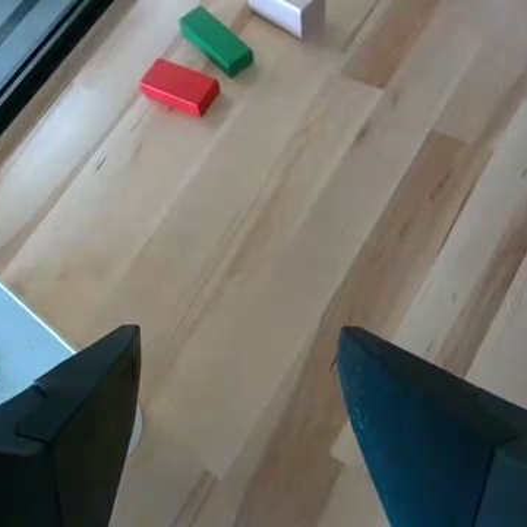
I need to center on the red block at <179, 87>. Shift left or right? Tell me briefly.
Left, as far as I can tell.

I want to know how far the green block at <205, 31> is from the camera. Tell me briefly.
Somewhere near 15.7 inches.

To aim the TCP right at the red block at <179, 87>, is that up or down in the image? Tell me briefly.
Up from the camera's view.

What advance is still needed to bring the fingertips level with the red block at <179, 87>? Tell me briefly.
About 12.3 inches.

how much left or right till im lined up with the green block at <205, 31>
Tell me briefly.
0.4 inches left.

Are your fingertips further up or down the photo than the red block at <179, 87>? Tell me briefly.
The fingertips are further down in the photo.

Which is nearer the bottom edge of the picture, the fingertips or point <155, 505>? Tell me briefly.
Point <155, 505> is nearer the bottom of the picture than the fingertips.

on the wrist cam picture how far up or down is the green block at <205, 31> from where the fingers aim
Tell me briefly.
Nudge it 4.2 inches up.

